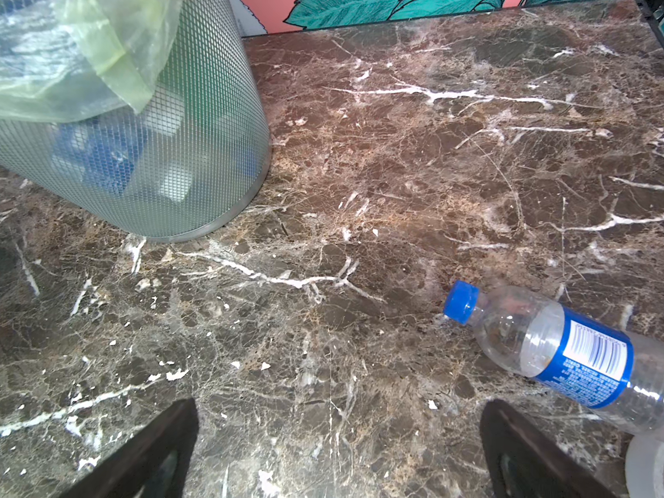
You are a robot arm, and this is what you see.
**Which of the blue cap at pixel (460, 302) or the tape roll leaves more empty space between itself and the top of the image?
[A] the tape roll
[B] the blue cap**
[A] the tape roll

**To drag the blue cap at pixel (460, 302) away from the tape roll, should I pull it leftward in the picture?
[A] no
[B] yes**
[B] yes

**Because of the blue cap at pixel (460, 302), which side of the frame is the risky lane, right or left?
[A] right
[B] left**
[A] right

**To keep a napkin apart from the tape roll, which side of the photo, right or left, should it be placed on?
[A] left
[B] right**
[A] left

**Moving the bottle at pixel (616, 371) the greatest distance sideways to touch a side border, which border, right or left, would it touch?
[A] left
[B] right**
[A] left

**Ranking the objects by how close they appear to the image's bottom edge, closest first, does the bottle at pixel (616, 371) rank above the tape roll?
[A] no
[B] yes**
[A] no

